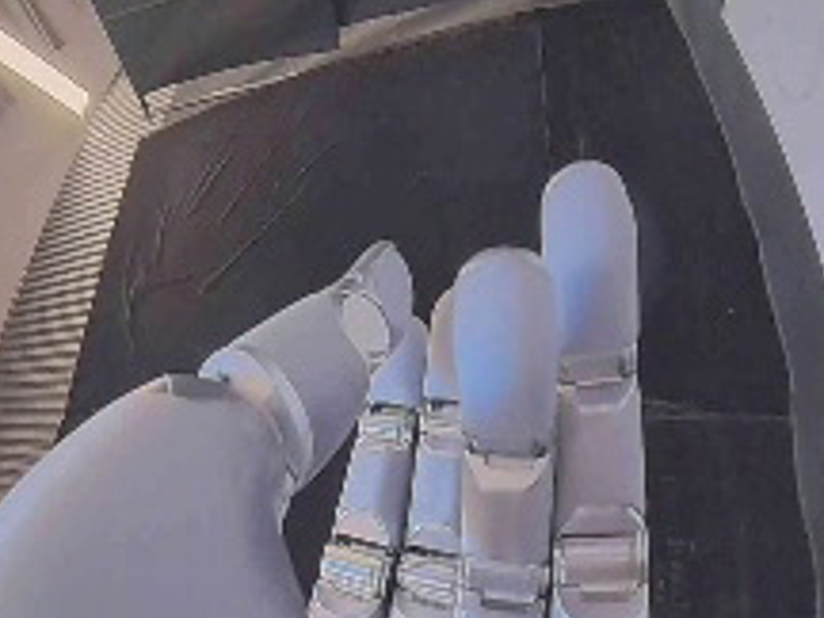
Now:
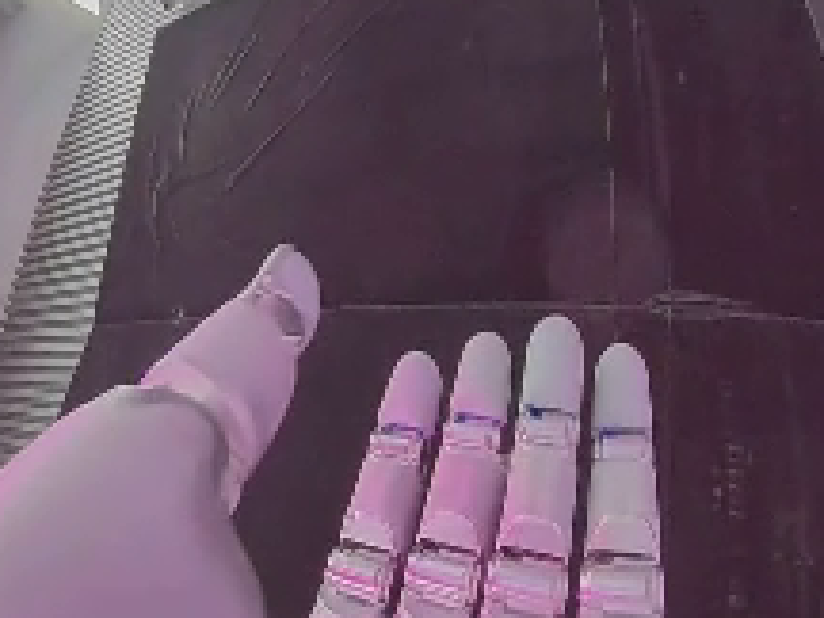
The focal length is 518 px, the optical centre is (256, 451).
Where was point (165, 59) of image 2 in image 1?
[145, 167]
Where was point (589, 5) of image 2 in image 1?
[540, 131]
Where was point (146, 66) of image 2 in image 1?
[127, 172]
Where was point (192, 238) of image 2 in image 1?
[163, 342]
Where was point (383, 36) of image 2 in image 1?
[349, 158]
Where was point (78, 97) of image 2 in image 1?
[59, 195]
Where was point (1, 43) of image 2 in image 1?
out of view
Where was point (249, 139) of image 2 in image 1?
[221, 250]
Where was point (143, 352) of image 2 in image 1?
hidden
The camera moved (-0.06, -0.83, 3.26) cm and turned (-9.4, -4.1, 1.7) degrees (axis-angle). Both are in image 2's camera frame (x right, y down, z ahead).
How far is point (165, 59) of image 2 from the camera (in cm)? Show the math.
Same point in image 1: (145, 167)
Lens distortion: too large to triangulate
Depth ≈ 126.0 cm
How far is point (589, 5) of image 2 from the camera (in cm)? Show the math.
Same point in image 1: (540, 131)
Lens distortion: too large to triangulate
Depth ≈ 67.4 cm
